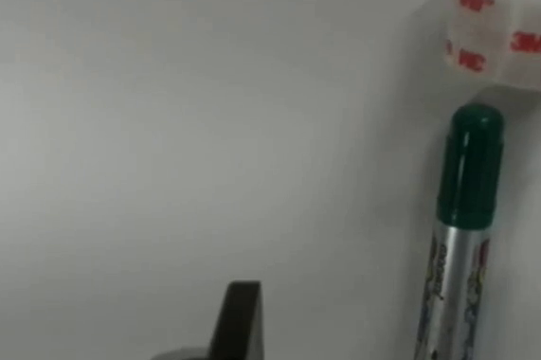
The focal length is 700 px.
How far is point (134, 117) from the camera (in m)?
0.22
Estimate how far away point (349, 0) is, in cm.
19.6
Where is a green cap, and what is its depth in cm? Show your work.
Pixel: (476, 125)
Edge pixels: (463, 228), (479, 103)
Size in pixels = sqrt((479 - 463)^2 + (228 - 103)^2) = 126 px
Actual size ≈ 3.6 cm
Distance = focal length * actual size / size in pixels = 700 * 3.6 / 126 = 20.0 cm
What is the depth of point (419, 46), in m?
0.20
